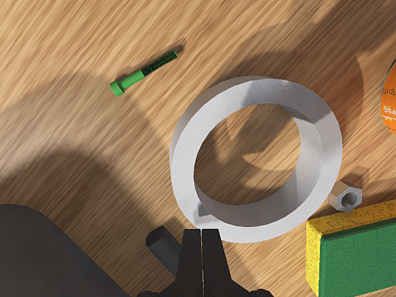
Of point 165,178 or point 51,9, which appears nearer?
point 51,9

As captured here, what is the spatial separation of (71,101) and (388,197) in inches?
9.23

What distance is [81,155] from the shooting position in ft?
0.470

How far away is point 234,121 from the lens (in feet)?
0.494

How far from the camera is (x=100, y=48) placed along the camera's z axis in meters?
0.126

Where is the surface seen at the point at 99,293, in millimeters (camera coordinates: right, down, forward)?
(-64, 94, 158)

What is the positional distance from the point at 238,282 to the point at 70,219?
0.449 feet

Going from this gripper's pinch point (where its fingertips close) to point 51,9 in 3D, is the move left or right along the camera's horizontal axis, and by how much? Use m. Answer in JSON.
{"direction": "left", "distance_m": 0.072}

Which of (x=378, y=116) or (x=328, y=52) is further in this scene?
(x=378, y=116)

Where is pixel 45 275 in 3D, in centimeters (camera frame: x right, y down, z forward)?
(-8.1, 6.7, 13.0)

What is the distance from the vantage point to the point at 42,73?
0.413ft

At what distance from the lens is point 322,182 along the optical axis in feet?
0.482

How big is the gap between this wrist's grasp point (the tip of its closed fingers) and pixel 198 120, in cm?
6.4

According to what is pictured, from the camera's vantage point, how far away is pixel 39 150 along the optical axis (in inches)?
5.47

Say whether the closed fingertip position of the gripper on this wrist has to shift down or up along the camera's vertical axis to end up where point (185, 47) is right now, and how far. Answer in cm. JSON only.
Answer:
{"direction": "up", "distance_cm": 10.3}

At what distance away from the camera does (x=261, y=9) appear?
0.430ft

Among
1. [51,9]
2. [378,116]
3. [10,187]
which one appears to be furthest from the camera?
[378,116]

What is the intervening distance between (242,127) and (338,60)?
0.228 ft

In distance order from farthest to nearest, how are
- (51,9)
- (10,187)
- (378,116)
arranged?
(378,116) > (10,187) > (51,9)

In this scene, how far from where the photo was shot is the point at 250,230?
15.1 centimetres

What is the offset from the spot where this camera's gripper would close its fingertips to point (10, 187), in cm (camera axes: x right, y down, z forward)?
(-11.2, -2.6, 0.9)

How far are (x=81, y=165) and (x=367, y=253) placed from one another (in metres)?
0.203

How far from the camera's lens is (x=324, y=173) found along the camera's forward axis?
14.5 cm

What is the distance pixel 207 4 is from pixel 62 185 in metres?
0.132

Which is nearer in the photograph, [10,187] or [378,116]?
[10,187]

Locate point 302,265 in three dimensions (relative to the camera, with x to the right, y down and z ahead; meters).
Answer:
(0.087, 0.097, 0.203)
